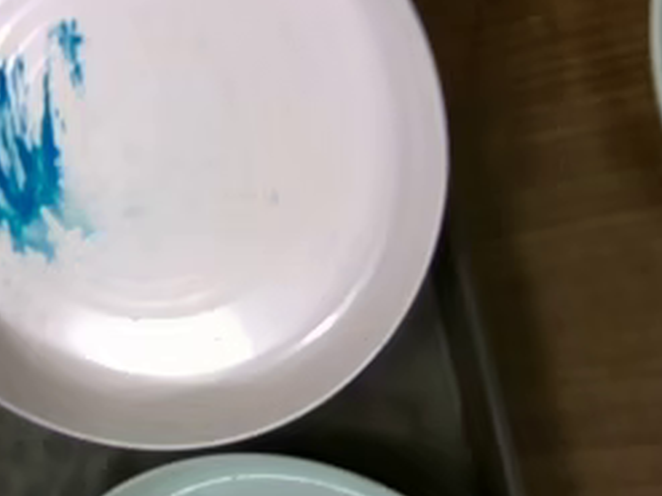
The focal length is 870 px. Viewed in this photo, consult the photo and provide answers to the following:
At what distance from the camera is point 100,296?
274 mm

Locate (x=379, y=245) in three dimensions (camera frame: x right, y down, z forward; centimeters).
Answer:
(1.2, -0.1, 24.7)

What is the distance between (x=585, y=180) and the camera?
0.256 m

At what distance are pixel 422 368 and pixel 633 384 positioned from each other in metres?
0.060

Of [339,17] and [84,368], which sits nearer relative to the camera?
[339,17]

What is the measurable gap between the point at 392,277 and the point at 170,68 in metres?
0.086

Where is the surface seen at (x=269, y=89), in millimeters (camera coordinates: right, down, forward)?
(-18, -44, 243)

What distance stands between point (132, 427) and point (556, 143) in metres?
0.154

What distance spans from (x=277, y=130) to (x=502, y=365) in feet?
0.321

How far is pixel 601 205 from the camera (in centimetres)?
25.7

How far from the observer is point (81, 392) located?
280 mm

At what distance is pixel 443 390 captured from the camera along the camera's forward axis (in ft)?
0.896

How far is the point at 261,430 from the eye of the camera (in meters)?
0.262

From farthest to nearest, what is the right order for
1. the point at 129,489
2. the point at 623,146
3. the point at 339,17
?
the point at 129,489, the point at 623,146, the point at 339,17

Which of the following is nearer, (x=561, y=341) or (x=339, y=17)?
(x=339, y=17)

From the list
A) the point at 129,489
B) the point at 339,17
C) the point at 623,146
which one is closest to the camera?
the point at 339,17

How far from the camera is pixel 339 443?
0.927 ft

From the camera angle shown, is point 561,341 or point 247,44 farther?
point 561,341

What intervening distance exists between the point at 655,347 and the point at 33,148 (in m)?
0.192

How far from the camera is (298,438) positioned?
0.932 feet

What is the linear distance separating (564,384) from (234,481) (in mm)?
107

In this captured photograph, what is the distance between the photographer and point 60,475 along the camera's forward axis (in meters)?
0.303

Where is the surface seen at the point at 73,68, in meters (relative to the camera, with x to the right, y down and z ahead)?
(-0.076, -0.053, 0.248)
